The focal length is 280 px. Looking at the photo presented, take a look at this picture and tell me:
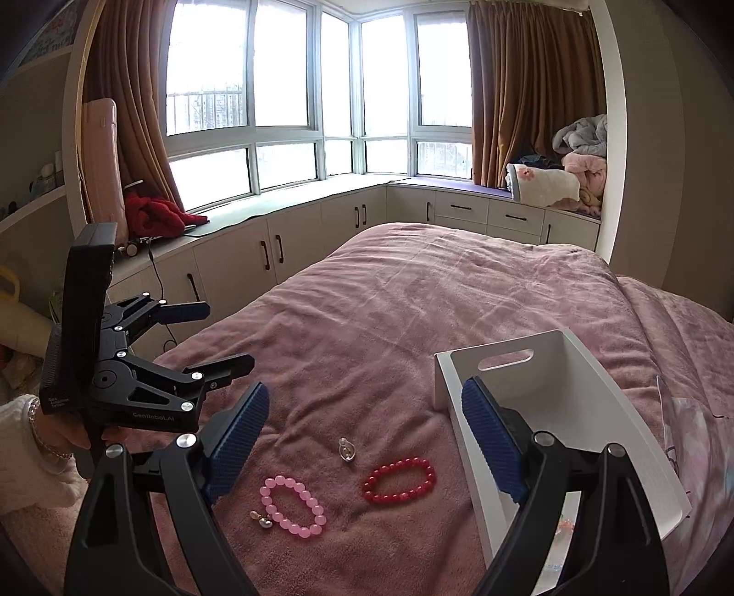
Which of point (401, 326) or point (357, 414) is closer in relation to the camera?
point (357, 414)

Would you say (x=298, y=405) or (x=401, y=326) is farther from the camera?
(x=401, y=326)

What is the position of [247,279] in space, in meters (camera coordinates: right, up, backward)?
(-0.482, 0.102, -1.066)

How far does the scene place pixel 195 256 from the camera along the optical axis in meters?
0.84

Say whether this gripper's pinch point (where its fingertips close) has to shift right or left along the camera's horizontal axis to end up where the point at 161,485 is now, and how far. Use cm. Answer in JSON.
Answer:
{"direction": "left", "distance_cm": 6.7}

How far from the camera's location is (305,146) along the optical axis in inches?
76.26

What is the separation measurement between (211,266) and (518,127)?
6.698 ft

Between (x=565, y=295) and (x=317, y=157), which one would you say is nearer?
(x=565, y=295)

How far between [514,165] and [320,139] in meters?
1.49

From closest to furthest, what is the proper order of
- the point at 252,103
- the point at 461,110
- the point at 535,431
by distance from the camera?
the point at 535,431 < the point at 252,103 < the point at 461,110

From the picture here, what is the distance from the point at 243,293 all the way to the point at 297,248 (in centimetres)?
35.2

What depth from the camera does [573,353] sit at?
0.27m

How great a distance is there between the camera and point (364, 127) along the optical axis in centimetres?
230.6

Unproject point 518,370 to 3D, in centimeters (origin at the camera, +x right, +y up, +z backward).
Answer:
(19.8, -8.5, -32.3)

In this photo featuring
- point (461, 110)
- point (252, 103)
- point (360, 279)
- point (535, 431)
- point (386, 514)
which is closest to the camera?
point (386, 514)

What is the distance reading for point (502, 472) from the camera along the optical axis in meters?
0.08

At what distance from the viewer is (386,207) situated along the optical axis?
6.255 ft

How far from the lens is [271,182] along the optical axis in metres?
1.78

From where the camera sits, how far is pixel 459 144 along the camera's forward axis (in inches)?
77.80

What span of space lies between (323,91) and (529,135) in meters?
1.65

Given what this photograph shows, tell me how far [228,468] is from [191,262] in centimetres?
95.8

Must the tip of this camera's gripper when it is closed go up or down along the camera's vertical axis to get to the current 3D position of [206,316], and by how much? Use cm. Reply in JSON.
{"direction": "up", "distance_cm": 2.5}

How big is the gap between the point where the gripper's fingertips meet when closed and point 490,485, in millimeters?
137

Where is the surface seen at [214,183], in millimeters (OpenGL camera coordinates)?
(-923, 739, -1421)

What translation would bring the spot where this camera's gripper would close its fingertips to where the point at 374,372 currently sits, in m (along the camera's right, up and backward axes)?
(0.011, -0.062, -0.271)

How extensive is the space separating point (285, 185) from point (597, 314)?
6.653 ft

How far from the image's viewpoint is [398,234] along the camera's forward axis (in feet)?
2.78
